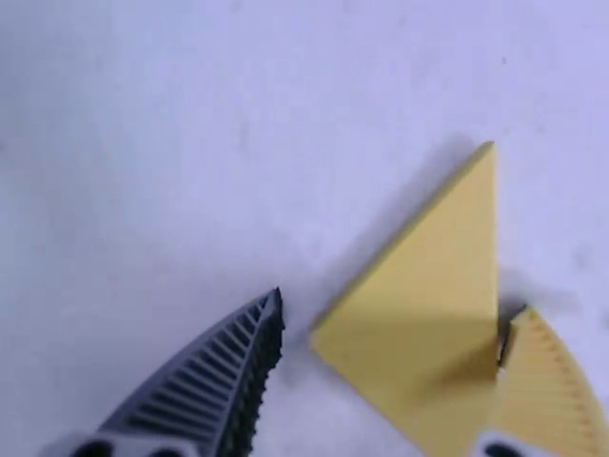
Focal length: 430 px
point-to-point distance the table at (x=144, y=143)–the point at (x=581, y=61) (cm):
11.5
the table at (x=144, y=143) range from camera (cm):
11.9
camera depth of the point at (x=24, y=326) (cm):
12.9
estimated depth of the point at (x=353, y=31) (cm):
11.1
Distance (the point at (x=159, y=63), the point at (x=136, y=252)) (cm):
5.3
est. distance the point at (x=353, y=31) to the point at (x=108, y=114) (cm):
7.0
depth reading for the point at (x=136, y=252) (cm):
12.4
